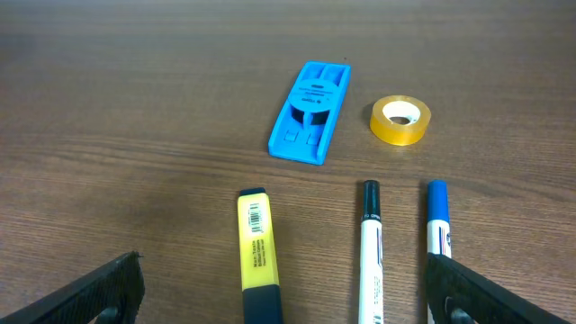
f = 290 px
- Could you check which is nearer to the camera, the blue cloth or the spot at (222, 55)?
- can't see any blue cloth
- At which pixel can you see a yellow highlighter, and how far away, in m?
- (256, 244), 0.211m
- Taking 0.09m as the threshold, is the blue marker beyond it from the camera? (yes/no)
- yes
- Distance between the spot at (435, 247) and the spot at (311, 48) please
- around 0.313m
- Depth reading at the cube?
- not in view
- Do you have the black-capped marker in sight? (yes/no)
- yes
